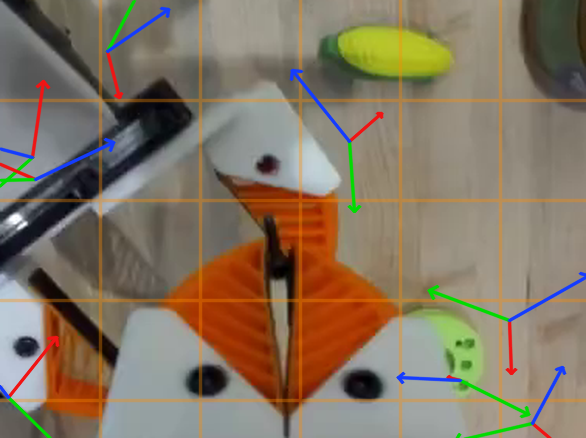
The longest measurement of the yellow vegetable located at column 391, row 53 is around 9 centimetres.
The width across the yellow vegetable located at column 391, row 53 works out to 4 centimetres.
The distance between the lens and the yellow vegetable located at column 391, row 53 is 37 centimetres.
